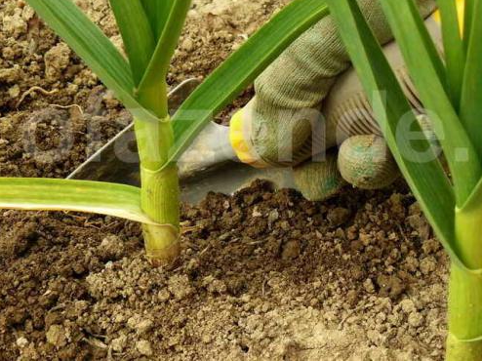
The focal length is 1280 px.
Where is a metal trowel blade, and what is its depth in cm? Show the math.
Location: (190, 186)
Edges: (75, 169), (292, 175)
Size in the image = √((292 − 75)² + (175 − 169)²) = 217 px
Real size ≈ 9.3 cm
Depth = focal length × real size / size in the image = 1280 × 9.3 / 217 = 54.9 cm
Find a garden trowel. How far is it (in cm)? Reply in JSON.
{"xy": [341, 122], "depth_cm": 51.5}
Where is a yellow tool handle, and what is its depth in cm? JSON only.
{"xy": [355, 100], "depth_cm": 50.5}
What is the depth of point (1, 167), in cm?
55.2
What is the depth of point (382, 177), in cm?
50.2
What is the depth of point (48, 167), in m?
0.56
